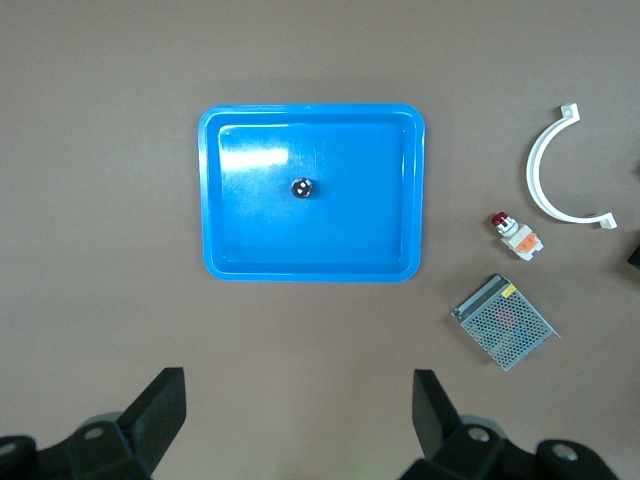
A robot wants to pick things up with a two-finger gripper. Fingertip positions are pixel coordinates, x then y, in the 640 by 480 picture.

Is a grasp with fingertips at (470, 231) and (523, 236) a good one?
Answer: No

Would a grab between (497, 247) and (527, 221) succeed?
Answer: Yes

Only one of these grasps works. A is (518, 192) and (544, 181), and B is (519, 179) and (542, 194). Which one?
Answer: A

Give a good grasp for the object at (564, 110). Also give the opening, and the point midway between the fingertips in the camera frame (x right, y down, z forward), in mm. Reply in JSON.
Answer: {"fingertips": [[520, 193], [542, 184]], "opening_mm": 34, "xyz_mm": [318, -85, 588]}

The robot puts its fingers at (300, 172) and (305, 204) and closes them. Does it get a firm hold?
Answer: Yes

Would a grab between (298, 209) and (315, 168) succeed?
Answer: Yes

